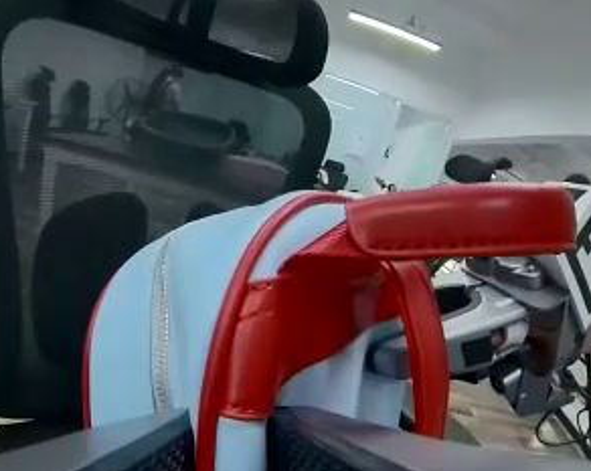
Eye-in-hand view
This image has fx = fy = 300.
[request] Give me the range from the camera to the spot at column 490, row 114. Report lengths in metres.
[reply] 4.292
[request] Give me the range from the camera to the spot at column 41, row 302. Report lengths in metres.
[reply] 0.307
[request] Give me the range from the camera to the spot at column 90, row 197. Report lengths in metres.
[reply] 0.335
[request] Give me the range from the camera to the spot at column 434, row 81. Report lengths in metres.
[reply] 4.499
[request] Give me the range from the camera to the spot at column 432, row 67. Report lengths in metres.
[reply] 4.437
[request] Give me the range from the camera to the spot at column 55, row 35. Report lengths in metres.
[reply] 0.264
